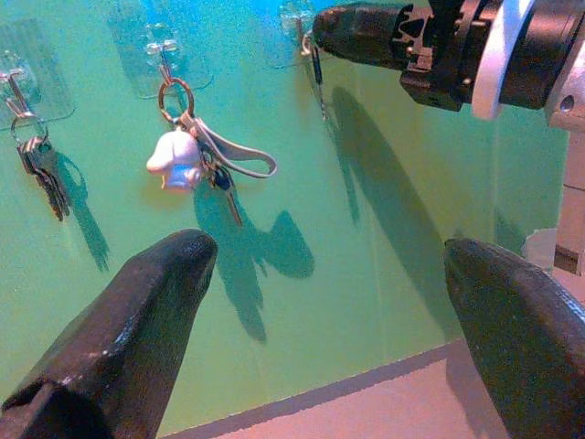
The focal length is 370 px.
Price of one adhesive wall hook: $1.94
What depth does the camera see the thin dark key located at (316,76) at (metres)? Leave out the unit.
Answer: 0.26
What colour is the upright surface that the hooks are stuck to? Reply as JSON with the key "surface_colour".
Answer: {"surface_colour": "green"}
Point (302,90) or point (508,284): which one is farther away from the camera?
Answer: point (302,90)
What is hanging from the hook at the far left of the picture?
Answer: A bunch of keys
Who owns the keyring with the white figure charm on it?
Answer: I can't tell from the photo who owns that keyring.
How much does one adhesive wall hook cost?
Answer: $1.94
